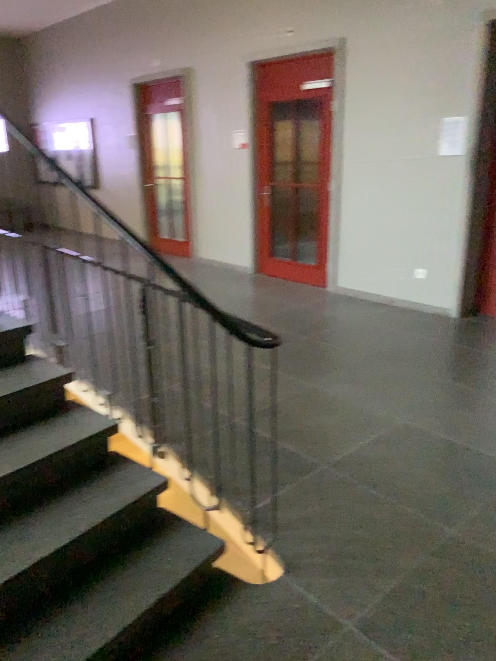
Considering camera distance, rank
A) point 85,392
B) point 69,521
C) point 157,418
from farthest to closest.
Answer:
point 85,392
point 157,418
point 69,521

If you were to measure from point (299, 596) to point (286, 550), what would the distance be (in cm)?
24

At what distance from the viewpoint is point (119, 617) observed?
1.70 m

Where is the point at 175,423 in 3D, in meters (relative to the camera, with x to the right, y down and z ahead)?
(-0.40, 0.57, 3.10)

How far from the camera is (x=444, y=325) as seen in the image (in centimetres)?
472

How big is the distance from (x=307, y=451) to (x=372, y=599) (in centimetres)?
99

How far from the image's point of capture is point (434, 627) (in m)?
1.79

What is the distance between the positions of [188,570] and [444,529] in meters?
1.08

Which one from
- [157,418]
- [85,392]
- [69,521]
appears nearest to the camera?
[69,521]

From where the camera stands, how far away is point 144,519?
2.11 metres

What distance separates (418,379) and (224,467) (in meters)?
1.65

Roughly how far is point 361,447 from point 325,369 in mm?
1044

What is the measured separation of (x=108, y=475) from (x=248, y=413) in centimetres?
71

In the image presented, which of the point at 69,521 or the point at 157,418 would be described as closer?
the point at 69,521

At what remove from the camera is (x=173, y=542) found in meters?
2.01

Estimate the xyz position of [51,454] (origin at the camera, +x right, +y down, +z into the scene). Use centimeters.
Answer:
(-72, 48, 201)

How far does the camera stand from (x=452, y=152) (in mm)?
4766

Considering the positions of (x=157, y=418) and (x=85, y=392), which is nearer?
(x=157, y=418)

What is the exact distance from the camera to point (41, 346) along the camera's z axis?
13.3ft

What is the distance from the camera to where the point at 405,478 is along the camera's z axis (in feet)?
8.55

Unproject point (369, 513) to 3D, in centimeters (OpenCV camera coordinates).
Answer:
(53, 83, 236)

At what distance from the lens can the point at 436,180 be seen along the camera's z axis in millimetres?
4914
